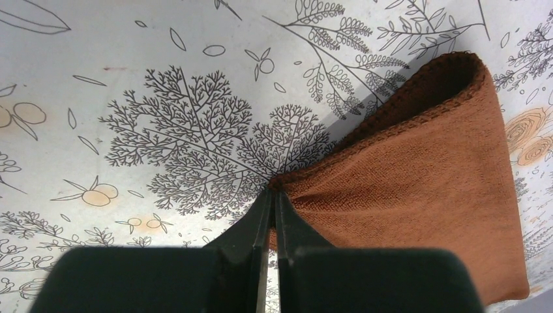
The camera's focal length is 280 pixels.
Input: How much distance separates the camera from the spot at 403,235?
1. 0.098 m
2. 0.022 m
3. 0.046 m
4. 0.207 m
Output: 4
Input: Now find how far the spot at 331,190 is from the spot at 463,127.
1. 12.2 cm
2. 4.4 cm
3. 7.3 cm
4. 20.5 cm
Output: 3
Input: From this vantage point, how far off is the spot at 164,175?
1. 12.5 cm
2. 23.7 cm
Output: 1
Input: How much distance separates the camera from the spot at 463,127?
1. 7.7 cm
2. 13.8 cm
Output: 2
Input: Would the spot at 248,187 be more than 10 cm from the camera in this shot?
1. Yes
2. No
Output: 1
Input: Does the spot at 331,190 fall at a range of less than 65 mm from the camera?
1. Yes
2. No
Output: 2
